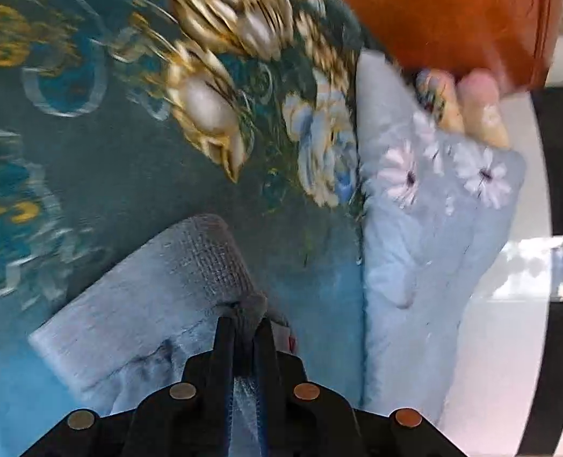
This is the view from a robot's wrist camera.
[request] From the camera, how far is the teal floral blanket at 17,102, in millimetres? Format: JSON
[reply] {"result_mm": 134}
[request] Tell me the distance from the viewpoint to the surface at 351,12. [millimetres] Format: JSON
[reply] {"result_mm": 590}
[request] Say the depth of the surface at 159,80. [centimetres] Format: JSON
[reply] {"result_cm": 22.4}
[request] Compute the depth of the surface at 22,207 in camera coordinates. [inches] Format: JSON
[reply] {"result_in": 5.5}
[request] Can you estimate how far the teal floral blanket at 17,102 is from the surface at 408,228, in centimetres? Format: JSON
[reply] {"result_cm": 50.6}
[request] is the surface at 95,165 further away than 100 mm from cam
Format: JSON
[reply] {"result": true}
